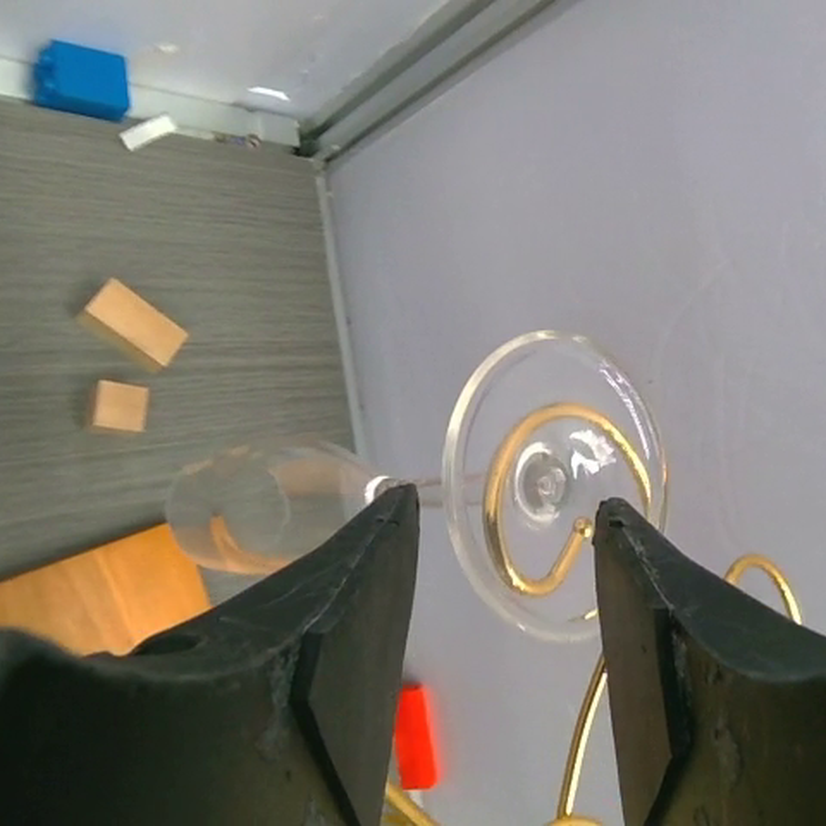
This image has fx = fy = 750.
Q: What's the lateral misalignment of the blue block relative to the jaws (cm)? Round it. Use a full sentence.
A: Measured left/right from the fingertips, the blue block sits 25 cm left.
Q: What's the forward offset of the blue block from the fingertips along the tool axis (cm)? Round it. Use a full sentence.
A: Moving straight along its axis, the tool tip reaches the level of the blue block after 33 cm.
